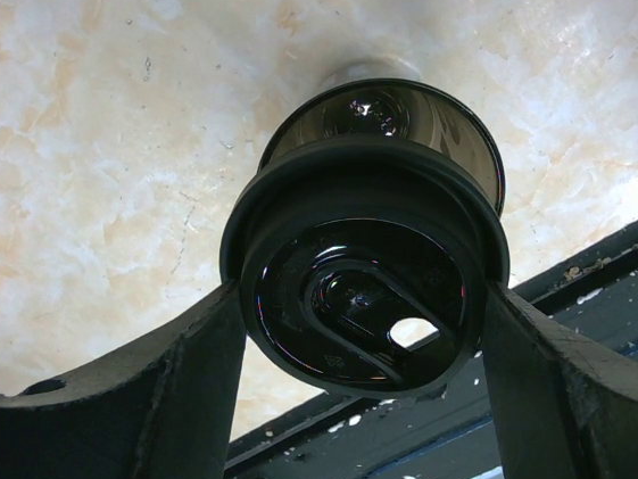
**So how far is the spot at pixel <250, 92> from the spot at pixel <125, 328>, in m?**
about 0.179 m

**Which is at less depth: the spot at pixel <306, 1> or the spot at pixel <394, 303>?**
the spot at pixel <394, 303>

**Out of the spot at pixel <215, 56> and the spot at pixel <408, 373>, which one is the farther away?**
the spot at pixel <215, 56>

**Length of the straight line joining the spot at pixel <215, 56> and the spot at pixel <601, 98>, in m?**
about 0.197 m

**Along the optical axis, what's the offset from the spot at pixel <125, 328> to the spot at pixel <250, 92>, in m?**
about -0.082 m

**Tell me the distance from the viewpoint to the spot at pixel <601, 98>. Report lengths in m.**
about 0.241 m

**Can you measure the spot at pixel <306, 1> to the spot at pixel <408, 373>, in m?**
about 0.172 m

